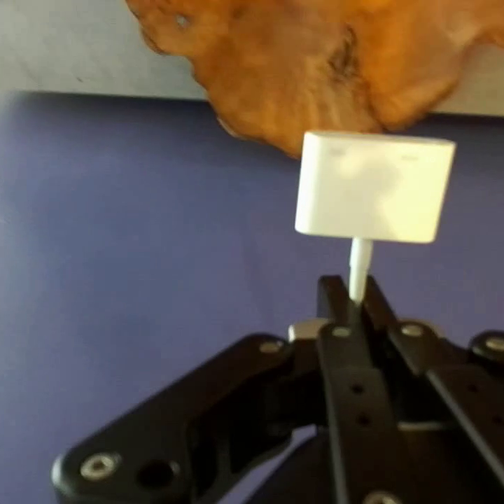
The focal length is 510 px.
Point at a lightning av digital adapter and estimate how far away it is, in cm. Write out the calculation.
Location: (376, 187)
Opposite edges: (296, 213), (437, 227)
Size in pixels = √((437 − 296)² + (227 − 213)²) = 142 px
Real size ≈ 3.6 cm
Distance = focal length × real size ÷ size in pixels = 510 × 3.6 ÷ 142 = 12.9 cm
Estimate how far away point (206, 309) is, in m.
0.299
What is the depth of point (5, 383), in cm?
28.9
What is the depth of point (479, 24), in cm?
27.8
